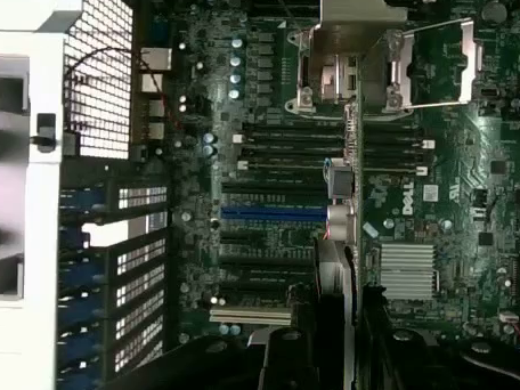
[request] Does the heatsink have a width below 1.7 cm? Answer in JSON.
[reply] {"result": false}
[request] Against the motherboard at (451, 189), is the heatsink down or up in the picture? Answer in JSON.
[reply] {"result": "down"}
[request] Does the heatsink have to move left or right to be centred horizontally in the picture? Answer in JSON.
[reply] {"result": "left"}
